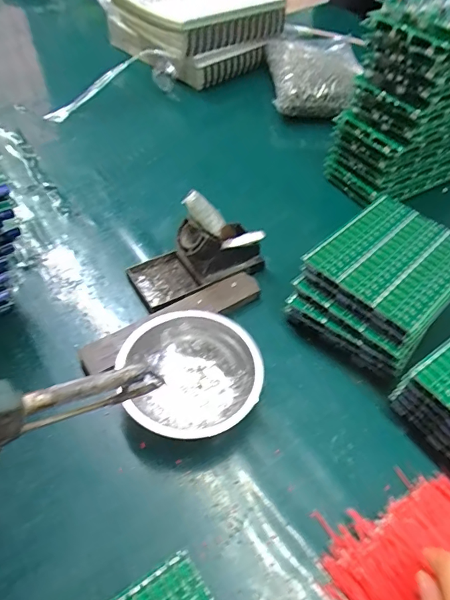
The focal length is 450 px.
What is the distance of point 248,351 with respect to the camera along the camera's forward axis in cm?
41.7

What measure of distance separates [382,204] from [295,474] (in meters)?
0.301

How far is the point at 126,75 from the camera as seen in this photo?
78.7 cm

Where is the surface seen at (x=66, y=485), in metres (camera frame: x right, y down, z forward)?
(-0.130, 0.152, 0.367)

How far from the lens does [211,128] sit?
908mm

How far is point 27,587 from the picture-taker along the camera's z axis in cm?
31.7

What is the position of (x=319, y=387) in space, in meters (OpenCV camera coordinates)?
(0.093, 0.086, 0.440)

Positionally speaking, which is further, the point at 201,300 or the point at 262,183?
the point at 262,183

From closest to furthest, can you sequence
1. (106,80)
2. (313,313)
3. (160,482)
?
(160,482), (313,313), (106,80)

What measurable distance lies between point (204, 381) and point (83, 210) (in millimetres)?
301

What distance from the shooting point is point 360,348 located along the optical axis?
42.9 cm

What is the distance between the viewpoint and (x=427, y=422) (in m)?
0.389

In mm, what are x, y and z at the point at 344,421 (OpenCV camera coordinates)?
(111, 113, 415)

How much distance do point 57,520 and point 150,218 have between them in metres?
0.370

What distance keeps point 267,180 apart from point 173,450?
78.3cm

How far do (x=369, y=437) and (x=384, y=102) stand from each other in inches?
15.25

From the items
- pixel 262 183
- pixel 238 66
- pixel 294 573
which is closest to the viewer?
pixel 294 573

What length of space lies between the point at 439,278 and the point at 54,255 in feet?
1.380

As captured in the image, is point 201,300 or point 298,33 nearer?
point 201,300

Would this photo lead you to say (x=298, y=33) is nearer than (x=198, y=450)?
No

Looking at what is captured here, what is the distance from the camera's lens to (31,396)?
25.9 cm

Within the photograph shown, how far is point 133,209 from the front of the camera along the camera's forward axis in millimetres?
593

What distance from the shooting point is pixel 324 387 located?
1.442 ft
